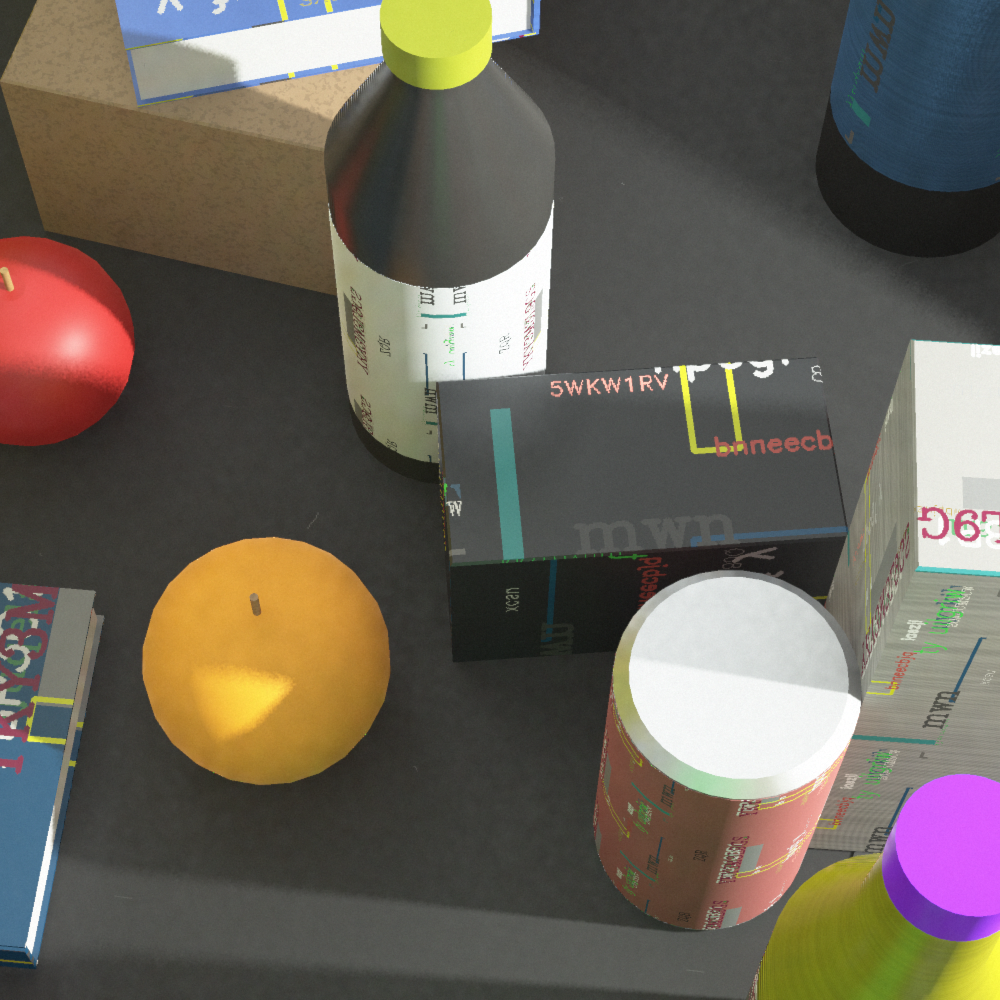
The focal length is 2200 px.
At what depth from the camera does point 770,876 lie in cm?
63.5

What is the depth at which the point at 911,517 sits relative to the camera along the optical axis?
1.708ft

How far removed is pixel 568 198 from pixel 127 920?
0.304 meters

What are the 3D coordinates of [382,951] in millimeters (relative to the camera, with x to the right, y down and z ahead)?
(-36, 137, 668)

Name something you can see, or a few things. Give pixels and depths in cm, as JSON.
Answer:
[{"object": "can", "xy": [721, 745], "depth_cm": 57.0}, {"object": "bottle", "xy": [436, 226], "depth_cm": 61.7}]

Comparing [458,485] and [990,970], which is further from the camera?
[458,485]

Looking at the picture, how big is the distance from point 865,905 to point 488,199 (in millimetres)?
237

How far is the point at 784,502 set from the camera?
66.0cm

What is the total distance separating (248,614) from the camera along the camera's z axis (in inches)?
25.35

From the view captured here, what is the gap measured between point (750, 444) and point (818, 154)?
0.175 meters

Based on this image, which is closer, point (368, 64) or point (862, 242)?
point (368, 64)

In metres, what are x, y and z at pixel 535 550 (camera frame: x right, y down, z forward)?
(0.011, 0.015, 0.652)

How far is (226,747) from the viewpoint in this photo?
0.647m

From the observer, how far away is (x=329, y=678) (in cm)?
64.5

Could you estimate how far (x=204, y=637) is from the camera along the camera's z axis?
2.110 feet

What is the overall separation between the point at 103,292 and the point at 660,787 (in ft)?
0.862

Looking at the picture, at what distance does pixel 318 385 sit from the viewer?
762 mm

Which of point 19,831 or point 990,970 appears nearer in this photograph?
point 990,970
